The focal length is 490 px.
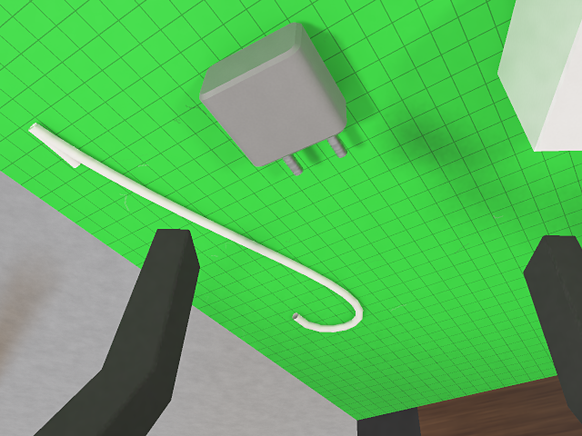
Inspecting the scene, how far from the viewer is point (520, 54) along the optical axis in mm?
145

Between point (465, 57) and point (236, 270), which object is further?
point (236, 270)

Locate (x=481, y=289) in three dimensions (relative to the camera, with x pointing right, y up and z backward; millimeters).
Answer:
(103, -39, -259)

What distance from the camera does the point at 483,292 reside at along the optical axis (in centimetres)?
26.1

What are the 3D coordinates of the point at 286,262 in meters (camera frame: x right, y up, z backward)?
(-0.002, -0.022, -0.243)

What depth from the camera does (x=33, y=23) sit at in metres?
0.164

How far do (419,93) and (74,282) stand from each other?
69.01 inches

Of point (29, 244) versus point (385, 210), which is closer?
point (385, 210)

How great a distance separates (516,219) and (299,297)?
12.0 cm

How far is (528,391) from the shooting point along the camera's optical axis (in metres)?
0.493

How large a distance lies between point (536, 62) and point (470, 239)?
4.40 inches

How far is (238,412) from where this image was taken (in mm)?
2493

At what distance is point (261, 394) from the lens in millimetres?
2327

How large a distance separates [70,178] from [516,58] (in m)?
0.180

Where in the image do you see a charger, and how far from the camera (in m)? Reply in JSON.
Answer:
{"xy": [276, 98], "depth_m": 0.155}

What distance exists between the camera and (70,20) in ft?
0.535

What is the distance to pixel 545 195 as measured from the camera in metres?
0.207
